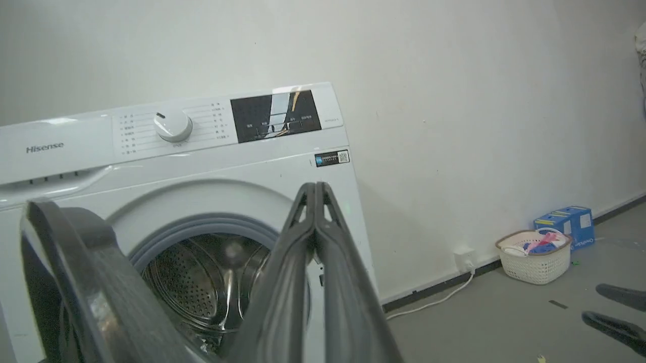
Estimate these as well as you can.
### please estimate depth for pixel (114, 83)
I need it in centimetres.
83.5 centimetres

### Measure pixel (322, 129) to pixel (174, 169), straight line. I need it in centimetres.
26.3 centimetres

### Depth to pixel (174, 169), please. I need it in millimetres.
405 millimetres

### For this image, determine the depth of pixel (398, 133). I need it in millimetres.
1079 millimetres

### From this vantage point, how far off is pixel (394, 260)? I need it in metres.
1.072 metres

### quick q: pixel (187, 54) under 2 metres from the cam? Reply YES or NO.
YES

